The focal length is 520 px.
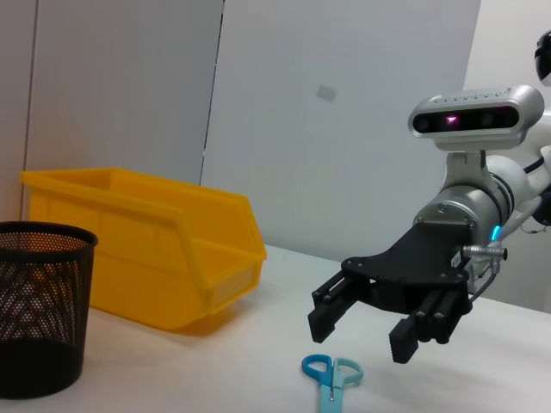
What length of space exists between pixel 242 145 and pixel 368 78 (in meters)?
0.237

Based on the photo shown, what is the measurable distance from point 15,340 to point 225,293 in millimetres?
195

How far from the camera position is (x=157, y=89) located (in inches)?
29.25

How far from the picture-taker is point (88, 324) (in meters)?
0.484

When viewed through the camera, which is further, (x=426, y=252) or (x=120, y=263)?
(x=120, y=263)

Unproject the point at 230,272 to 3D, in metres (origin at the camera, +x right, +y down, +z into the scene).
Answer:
(-0.038, 0.061, 0.502)

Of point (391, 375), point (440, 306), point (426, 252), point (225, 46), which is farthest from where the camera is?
point (225, 46)

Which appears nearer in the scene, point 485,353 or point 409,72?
point 485,353

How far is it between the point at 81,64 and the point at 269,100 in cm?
35.7

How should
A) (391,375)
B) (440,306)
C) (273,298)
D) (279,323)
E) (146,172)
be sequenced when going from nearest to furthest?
(440,306) → (391,375) → (279,323) → (273,298) → (146,172)

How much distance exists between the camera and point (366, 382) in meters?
0.458

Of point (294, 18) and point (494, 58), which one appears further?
point (494, 58)

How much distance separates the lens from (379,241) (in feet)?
2.811

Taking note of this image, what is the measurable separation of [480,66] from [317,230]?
161.1 centimetres

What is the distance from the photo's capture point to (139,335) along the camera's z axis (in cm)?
47.8

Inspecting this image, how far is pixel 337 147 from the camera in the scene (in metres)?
0.859

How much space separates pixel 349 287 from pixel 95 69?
1.359 feet

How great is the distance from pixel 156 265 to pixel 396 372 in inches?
9.49

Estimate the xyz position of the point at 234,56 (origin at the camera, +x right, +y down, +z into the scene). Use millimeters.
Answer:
(-60, -257, 888)

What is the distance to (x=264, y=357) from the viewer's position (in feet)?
1.549

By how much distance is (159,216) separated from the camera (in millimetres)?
462

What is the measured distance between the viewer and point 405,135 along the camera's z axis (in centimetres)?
82.5

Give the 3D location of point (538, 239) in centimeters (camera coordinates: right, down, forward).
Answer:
(106.7, 12.4, 210.4)
